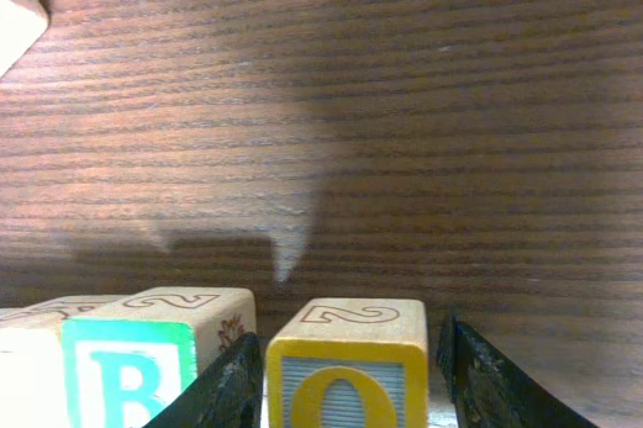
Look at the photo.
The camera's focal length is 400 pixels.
- If I flick the cube near (0, 25) sideways toward whichever left-or-right border of the image is closest, does it go left or right?
= left
- In the camera's view, shifting the gripper which way, left or right, would narrow the sideways gap to the pale block near (9, 347)?
= left
- From the middle of the image, which direction, left or right, should a sideways sweep go so that it reaches the border having never met the cube near (0, 25)?
= right
- If the pale block near (9, 347) were pushed directly toward the centre of the photo, which way would it move in the image, right or left?
= right
